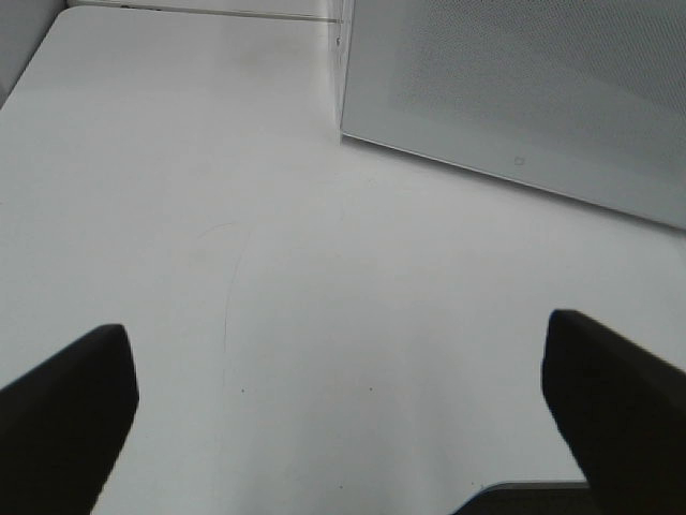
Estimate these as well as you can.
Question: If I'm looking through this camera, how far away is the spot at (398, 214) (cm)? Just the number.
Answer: 48.5

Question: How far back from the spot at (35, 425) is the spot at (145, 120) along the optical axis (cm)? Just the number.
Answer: 47.3

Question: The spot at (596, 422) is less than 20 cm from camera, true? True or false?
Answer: true

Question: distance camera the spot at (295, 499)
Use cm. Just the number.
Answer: 32.3

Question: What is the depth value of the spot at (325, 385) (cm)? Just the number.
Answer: 37.2

